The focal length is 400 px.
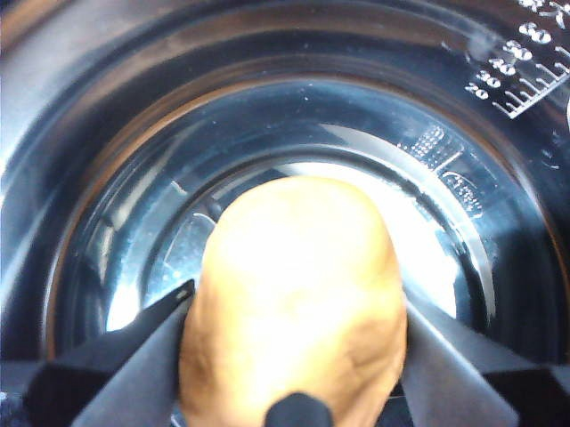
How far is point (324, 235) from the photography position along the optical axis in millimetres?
101

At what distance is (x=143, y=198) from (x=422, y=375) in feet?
0.405

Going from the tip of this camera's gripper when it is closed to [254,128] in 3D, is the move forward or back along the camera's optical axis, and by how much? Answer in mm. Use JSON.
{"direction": "forward", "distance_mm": 36}

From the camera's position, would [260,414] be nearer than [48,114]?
Yes

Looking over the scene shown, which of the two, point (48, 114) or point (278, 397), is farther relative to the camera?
point (48, 114)

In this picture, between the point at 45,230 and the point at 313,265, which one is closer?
the point at 313,265

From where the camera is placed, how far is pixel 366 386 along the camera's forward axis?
99 mm

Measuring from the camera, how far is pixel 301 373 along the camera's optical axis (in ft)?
0.293

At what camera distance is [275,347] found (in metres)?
0.091

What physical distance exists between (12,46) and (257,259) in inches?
3.22

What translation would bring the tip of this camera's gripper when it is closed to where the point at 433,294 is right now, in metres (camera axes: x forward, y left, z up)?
(0.040, -0.061, -0.009)

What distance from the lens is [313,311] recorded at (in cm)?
9.4

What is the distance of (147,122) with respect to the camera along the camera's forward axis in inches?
5.75

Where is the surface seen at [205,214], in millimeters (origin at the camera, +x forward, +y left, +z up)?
(179, 39, -1)

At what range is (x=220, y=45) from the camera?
128 mm

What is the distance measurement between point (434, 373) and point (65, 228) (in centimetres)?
12.7

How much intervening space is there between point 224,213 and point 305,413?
5.6cm

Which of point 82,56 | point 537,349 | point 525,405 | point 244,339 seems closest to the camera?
point 525,405

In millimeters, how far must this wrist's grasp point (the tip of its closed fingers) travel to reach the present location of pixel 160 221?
73

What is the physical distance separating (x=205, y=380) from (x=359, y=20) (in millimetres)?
107

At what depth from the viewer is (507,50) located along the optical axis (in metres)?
0.110

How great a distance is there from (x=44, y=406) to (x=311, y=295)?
55 mm

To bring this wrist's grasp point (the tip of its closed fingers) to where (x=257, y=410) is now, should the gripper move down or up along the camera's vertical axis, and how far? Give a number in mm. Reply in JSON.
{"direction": "down", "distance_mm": 17}

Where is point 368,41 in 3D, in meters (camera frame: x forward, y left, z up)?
(0.126, -0.024, 0.053)

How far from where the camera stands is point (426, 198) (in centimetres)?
17.7

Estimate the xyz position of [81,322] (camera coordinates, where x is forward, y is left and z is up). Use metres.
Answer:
(0.149, 0.078, -0.041)

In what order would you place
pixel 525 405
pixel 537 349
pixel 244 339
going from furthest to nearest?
pixel 537 349 > pixel 244 339 > pixel 525 405
